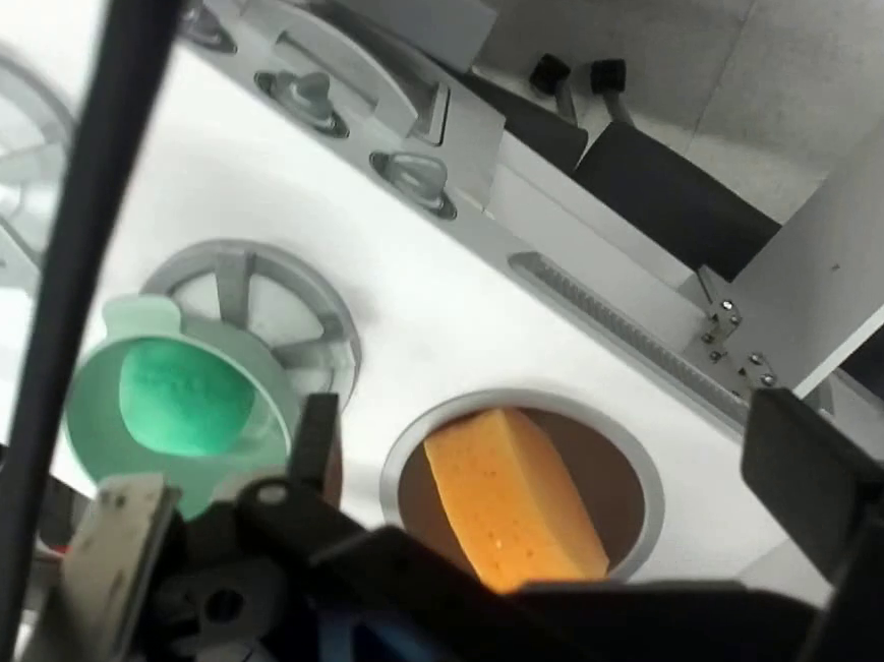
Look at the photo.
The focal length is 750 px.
For the green plushie, the width is 62 mm.
Looking at the round sink and the green plushie, what sits nearer the lens is the green plushie.
